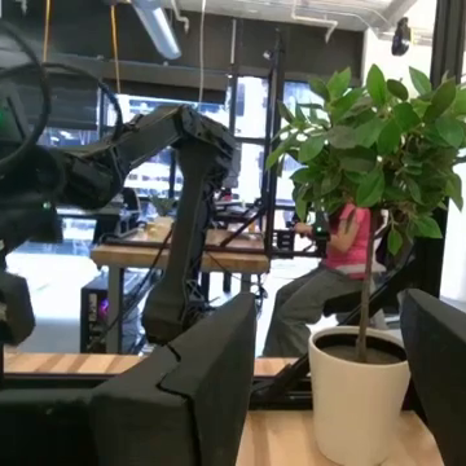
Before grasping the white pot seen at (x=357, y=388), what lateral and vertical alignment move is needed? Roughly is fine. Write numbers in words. Sixty-nine millimetres right, two hundred seventy-nine millimetres down.
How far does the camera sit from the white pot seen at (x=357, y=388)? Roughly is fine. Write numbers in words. Four hundred ninety millimetres.
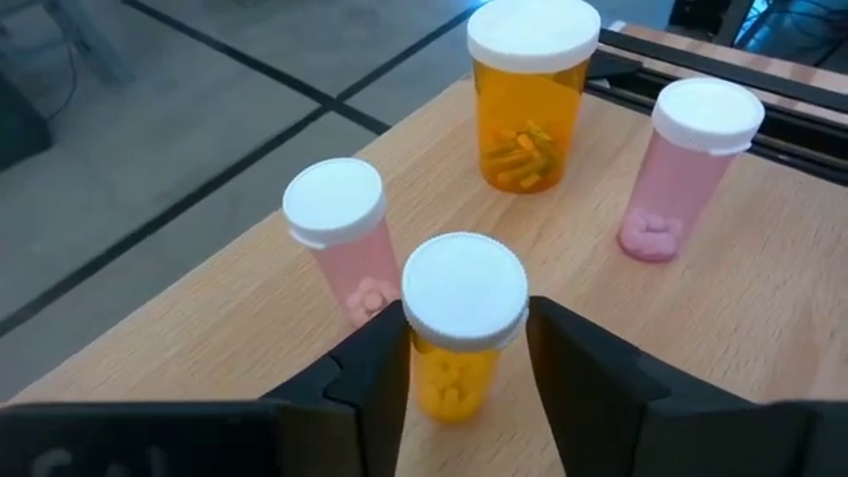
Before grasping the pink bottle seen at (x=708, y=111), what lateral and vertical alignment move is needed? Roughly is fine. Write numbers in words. Sixty-six millimetres right, forty-nine millimetres up.
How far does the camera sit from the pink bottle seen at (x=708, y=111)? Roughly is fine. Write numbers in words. One hundred fifteen millimetres.
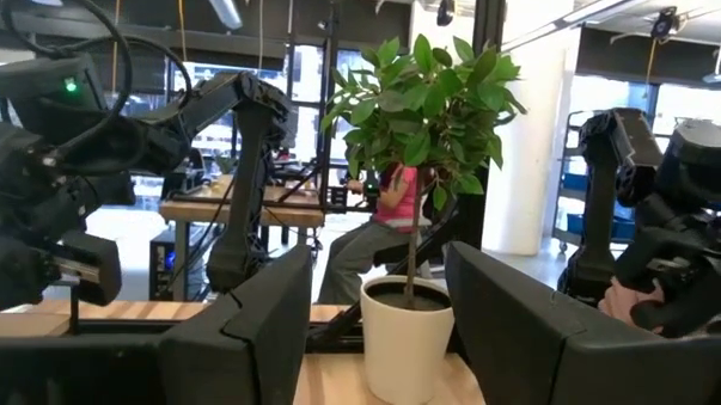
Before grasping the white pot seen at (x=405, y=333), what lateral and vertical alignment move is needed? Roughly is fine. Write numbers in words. Sixty-nine millimetres right, two hundred eighty millimetres down.
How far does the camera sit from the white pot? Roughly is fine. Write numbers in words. Four hundred ninety millimetres.
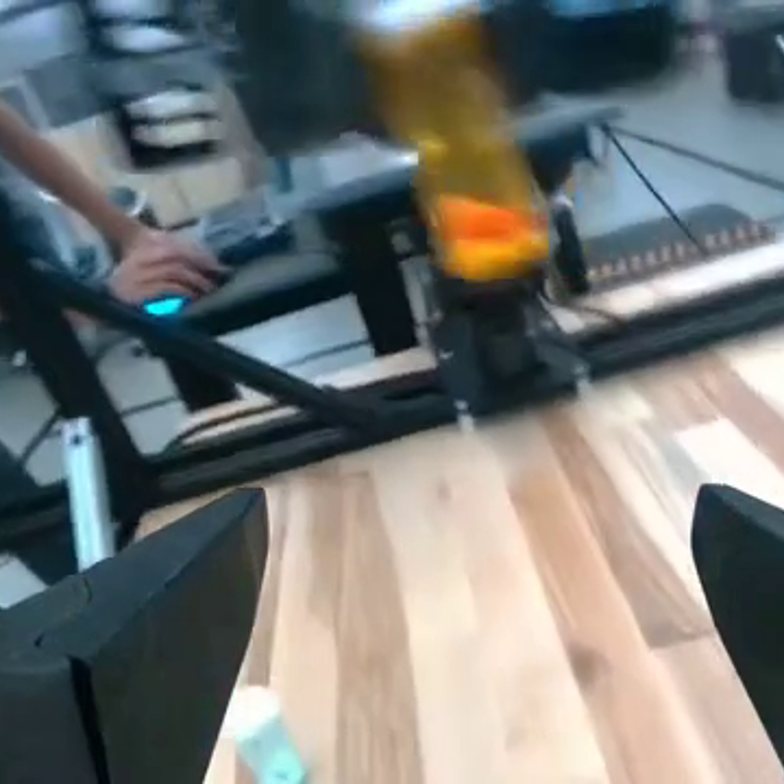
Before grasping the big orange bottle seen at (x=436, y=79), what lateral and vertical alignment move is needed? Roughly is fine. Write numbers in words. Seven millimetres left, sixty-six millimetres up.
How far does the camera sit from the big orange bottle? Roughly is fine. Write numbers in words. One hundred fifty-four millimetres.
